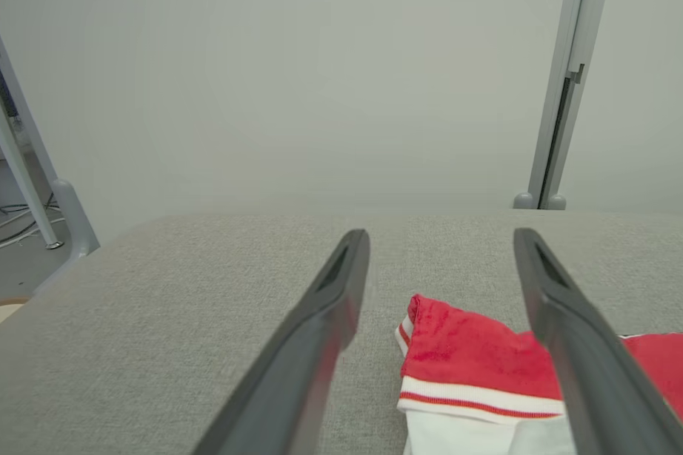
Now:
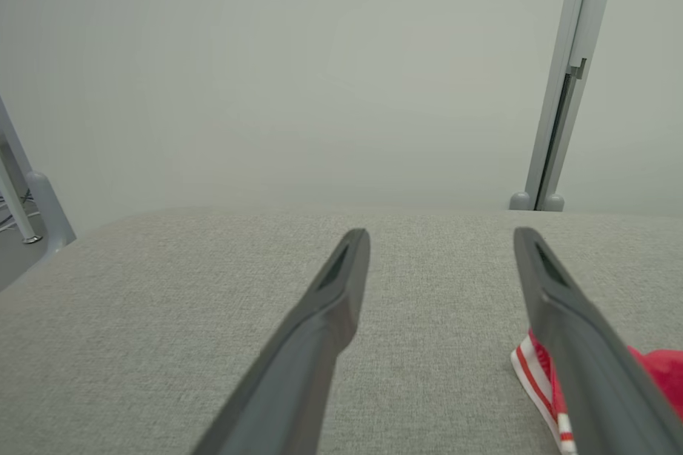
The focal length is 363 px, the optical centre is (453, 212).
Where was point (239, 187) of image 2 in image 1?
[254, 192]
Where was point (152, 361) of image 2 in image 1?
[193, 341]
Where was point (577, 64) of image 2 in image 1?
[576, 69]
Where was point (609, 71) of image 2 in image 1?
[607, 75]
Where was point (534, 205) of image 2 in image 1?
[537, 204]
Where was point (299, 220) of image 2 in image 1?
[316, 219]
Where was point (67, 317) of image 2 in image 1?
[113, 306]
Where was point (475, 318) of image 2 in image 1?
[479, 303]
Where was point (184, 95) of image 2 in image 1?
[203, 105]
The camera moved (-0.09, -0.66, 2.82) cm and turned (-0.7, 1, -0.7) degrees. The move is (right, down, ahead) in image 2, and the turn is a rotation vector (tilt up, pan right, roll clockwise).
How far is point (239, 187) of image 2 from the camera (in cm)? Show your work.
Match in image 1: (254, 192)
Lens distortion: small
With the camera's turn undone = (254, 192) rotated by (0.7, -1, 0.7) degrees = (246, 185)
Disparity in x = 246 − 239 = 7 px, too small to triangulate
Depth by eye ≈ 72.0 cm
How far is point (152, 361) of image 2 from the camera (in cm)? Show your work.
Match in image 1: (193, 341)
Lens distortion: too large to triangulate
Depth by eye ≈ 20.8 cm
